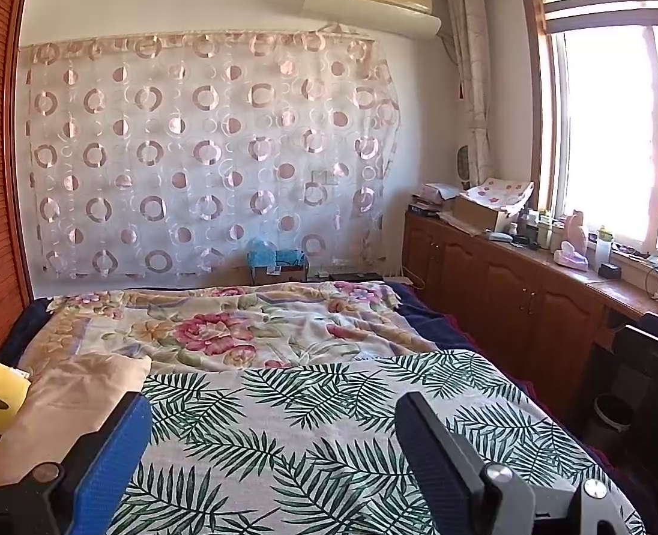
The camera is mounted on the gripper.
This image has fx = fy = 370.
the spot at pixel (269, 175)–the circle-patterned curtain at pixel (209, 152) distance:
0.36 metres
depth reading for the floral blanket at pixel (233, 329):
1.15 metres
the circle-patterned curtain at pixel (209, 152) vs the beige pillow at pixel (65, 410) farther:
the circle-patterned curtain
